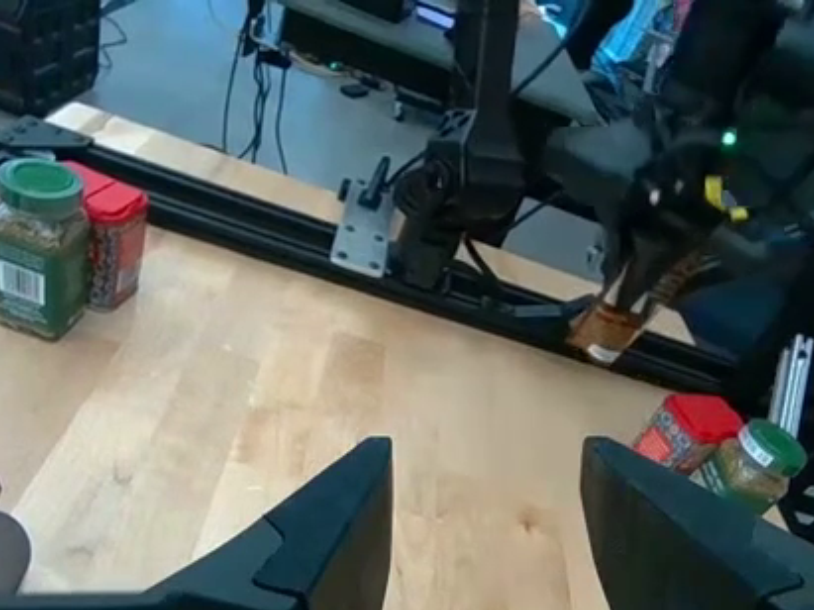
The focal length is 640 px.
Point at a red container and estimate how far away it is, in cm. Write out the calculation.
Location: (113, 199)
Edges: (106, 176), (126, 299)
Size in pixels = sqrt((126 - 106)**2 + (299 - 176)**2) = 125 px
Actual size ~ 8.9 cm
Depth = focal length * actual size / size in pixels = 640 * 8.9 / 125 = 45.6 cm
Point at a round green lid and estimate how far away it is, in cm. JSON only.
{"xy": [38, 185], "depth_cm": 36.8}
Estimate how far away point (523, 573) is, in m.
0.418
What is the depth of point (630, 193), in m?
0.373
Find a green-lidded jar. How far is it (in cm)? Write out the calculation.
Location: (38, 224)
Edges: (39, 159), (39, 335)
Size in pixels = 335 - 159 = 176 px
Actual size ~ 11.1 cm
Depth = focal length * actual size / size in pixels = 640 * 11.1 / 176 = 40.4 cm
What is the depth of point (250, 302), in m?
0.529
